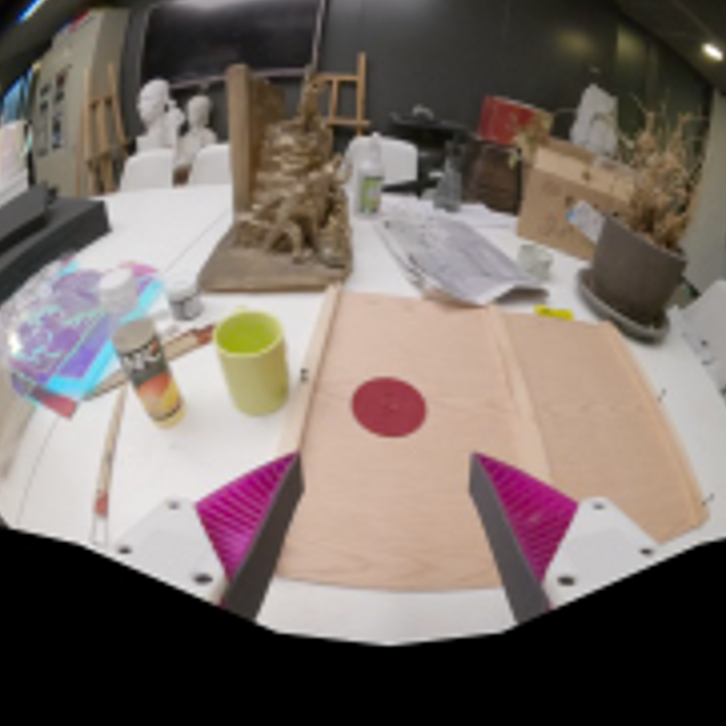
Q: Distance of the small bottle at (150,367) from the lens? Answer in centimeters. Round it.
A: It's 31 centimeters away.
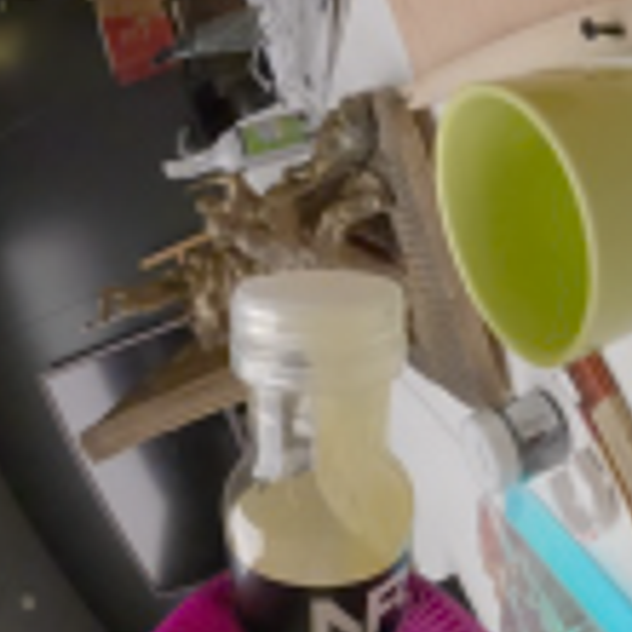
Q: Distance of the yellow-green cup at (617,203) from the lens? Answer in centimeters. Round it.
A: It's 9 centimeters away.
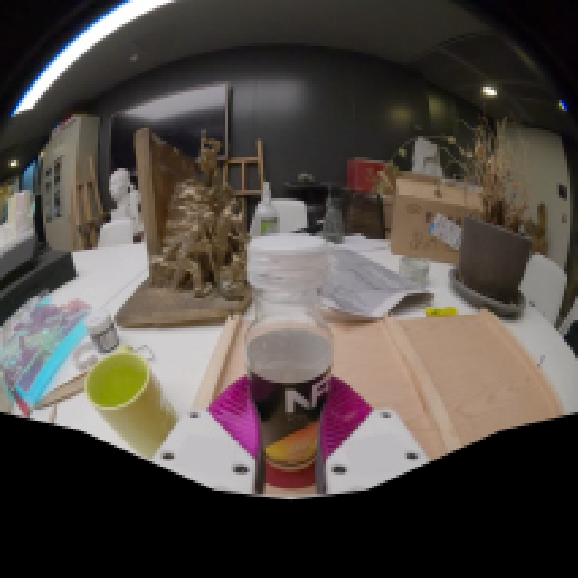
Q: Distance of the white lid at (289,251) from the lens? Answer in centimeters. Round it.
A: It's 9 centimeters away.
